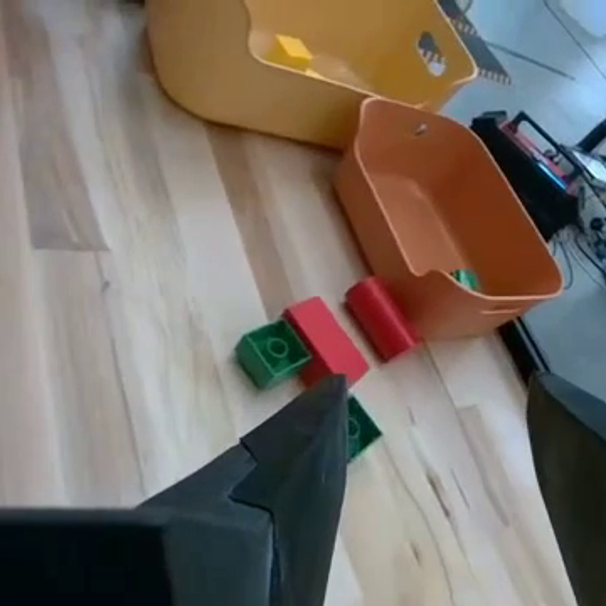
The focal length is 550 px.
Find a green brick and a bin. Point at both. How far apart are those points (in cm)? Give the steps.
Green brick: pixel (270, 350), depth ≈ 32.7 cm
Bin: pixel (435, 211), depth ≈ 54.8 cm
Gap across the image ≈ 17.1 cm
Depth gap = 54.8 − 32.7 = 22.1 cm
Distance = √(gap across the image² + depth gap²) = √(17.1² + 22.1²) = 27.9 cm
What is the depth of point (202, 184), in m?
0.406
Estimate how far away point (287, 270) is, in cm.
40.4
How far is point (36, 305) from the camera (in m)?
0.288
